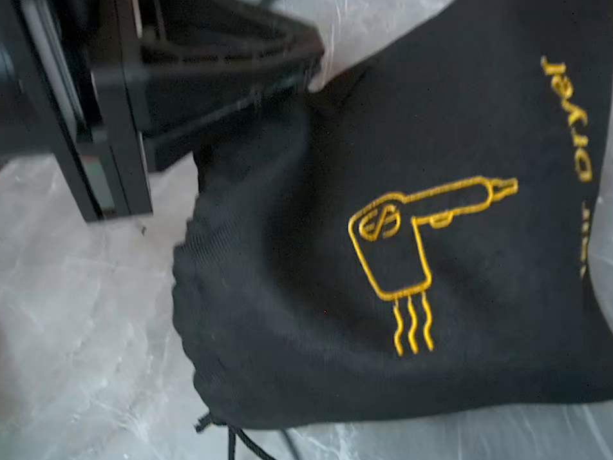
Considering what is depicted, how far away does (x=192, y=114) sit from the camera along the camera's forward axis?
0.151 meters

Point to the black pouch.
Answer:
(445, 165)

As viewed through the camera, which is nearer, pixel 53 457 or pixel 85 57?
pixel 85 57

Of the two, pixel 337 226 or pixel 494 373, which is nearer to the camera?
pixel 494 373

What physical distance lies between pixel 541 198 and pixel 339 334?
0.085 m

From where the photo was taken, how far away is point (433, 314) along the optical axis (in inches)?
5.89

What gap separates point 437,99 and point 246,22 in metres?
0.086

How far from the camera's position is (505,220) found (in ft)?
0.526

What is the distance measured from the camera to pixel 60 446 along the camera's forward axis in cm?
24.0

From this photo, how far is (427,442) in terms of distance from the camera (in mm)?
188

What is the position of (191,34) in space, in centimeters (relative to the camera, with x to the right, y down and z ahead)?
(-4.5, -6.9, 17.1)

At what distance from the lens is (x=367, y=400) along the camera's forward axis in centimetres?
14.9

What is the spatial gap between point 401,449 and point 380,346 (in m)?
0.073

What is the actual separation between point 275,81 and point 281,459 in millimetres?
159

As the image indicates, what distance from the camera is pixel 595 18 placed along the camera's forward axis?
204 millimetres

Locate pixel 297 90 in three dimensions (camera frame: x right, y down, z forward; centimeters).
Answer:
(-0.4, -5.1, 17.8)

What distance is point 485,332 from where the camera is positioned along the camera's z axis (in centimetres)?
14.5

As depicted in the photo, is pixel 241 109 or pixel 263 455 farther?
pixel 263 455
